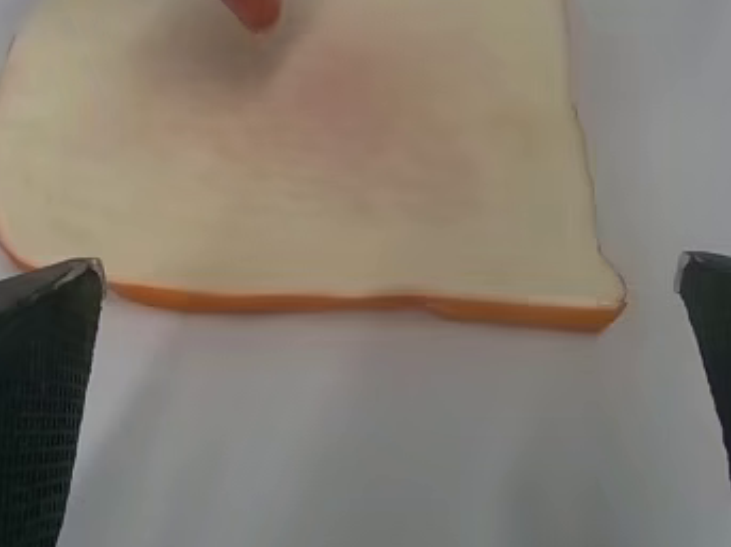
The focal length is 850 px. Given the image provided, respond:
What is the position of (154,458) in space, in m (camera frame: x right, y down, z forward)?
(-0.038, 0.033, 0.152)

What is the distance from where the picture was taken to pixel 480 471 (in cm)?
15.1

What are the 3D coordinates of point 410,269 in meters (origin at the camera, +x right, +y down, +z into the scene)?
(0.008, -0.001, 0.162)

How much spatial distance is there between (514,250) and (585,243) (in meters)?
0.01

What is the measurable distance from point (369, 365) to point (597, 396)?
42mm

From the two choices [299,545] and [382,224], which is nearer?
[299,545]

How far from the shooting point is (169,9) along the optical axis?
19.7 cm

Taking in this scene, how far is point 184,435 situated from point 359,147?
2.70 inches

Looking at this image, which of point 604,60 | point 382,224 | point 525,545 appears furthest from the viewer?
point 604,60

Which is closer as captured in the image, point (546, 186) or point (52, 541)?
point (52, 541)

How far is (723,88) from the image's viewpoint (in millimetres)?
197

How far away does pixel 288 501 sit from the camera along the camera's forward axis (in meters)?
0.15

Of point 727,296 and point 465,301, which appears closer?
point 727,296

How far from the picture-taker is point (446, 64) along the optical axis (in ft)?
0.62

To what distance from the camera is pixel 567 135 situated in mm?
178

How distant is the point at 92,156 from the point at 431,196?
0.07 metres

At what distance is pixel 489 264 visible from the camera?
0.16 m

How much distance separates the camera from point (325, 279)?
16.1cm

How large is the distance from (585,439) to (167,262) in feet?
0.28

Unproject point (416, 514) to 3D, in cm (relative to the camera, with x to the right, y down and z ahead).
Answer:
(0.9, 4.1, 14.7)

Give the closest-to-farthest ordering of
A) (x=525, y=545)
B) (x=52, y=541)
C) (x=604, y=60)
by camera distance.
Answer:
(x=52, y=541)
(x=525, y=545)
(x=604, y=60)

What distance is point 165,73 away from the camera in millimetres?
188
